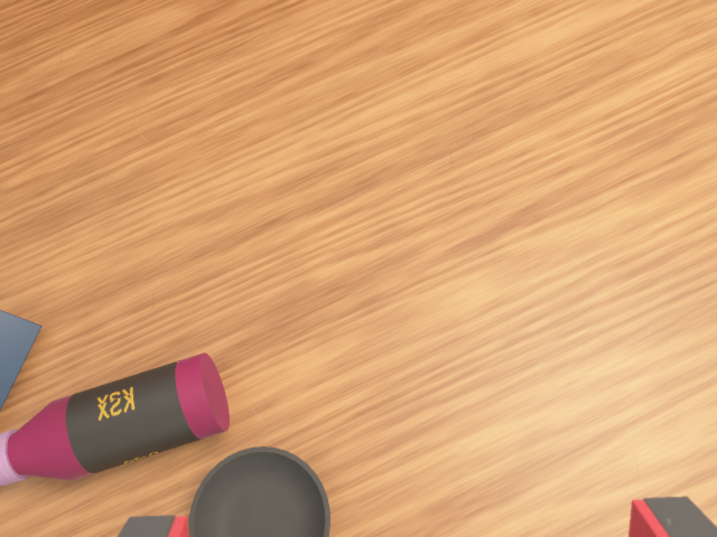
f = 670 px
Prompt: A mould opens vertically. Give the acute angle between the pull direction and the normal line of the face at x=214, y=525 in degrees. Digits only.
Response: 39

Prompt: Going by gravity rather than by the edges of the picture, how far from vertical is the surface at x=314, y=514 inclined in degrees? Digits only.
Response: 48

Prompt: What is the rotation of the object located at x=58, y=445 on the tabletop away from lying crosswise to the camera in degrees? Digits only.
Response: 17

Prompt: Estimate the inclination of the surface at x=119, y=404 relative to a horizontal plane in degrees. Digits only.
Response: 9

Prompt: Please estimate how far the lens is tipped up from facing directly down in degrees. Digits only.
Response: 21

